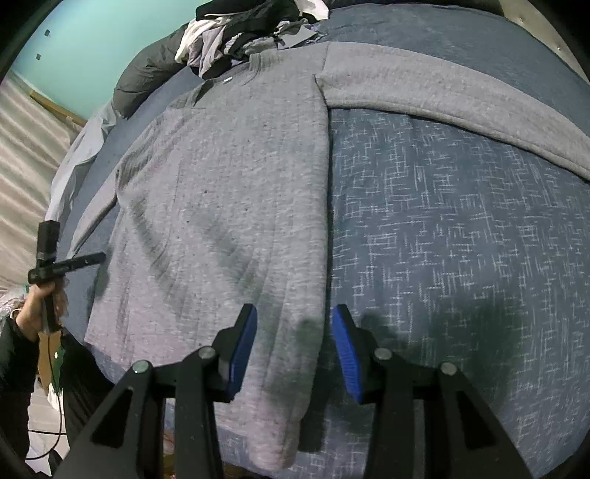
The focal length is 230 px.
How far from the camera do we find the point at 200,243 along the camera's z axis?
9.52 inches

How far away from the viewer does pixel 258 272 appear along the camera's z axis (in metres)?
0.193

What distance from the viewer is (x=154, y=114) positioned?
1.748ft

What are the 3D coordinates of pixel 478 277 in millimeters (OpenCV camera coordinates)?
(129, 17, 121)

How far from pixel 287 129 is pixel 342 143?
0.217ft

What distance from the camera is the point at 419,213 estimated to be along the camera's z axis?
155mm

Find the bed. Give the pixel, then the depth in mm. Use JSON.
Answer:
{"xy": [460, 258], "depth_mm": 131}

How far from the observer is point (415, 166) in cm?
17.0

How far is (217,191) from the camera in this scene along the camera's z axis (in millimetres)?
255

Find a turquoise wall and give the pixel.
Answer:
[92, 40]

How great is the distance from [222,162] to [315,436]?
1.014 feet

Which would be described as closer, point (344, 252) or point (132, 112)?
point (344, 252)

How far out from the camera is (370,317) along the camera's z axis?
0.481ft

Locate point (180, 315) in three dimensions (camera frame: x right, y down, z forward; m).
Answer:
(-0.124, 0.067, 0.215)

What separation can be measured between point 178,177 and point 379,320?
0.329 meters

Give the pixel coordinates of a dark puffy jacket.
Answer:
(147, 77)

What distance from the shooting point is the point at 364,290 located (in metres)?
0.155

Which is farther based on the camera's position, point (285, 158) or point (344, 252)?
point (285, 158)

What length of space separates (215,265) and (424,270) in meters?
0.188

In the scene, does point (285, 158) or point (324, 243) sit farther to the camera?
point (285, 158)
